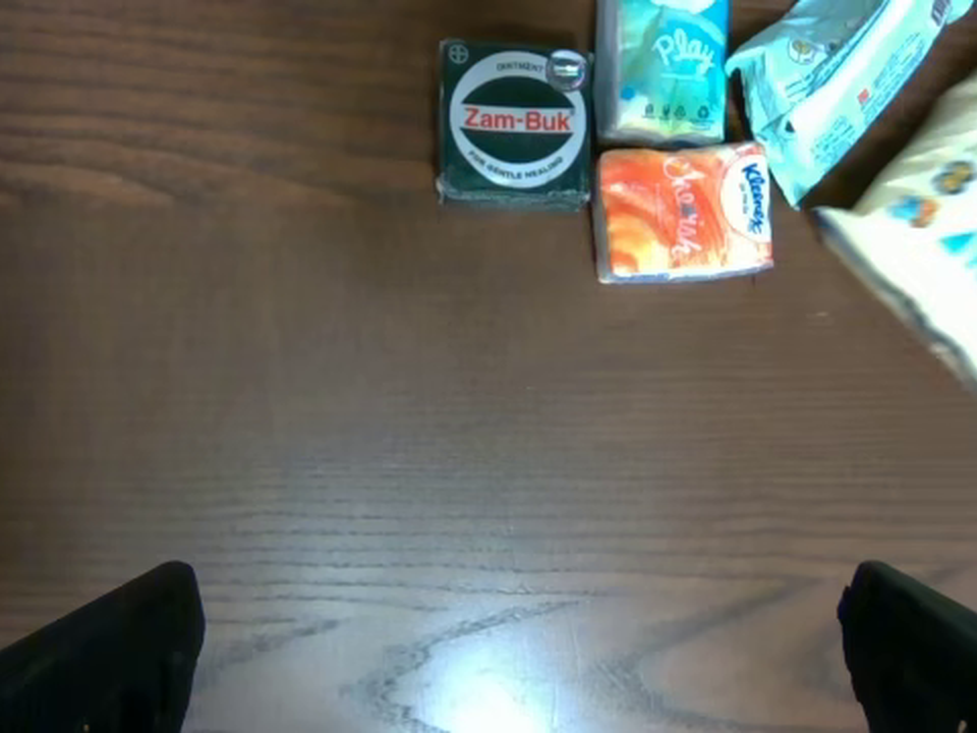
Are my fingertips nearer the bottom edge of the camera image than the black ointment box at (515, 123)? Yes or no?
Yes.
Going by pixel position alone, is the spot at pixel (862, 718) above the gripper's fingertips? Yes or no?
No.
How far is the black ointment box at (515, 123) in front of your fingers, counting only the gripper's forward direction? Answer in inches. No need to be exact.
8
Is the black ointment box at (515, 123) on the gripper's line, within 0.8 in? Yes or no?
No.
